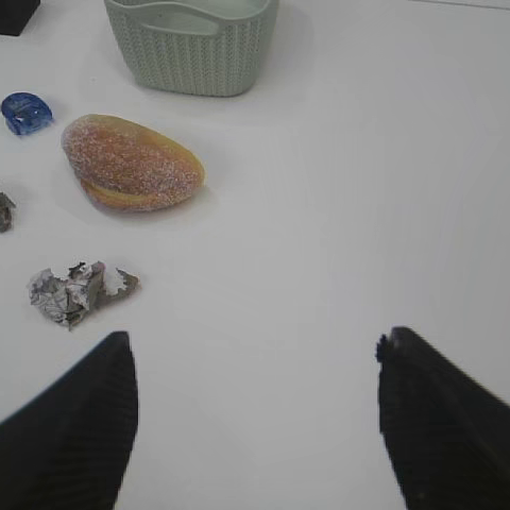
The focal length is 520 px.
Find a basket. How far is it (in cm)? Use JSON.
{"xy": [190, 48], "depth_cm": 45.4}
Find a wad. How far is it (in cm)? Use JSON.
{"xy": [73, 290], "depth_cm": 35.9}
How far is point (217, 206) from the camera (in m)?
0.432
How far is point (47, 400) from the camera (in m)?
0.087
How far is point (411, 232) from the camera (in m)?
0.424
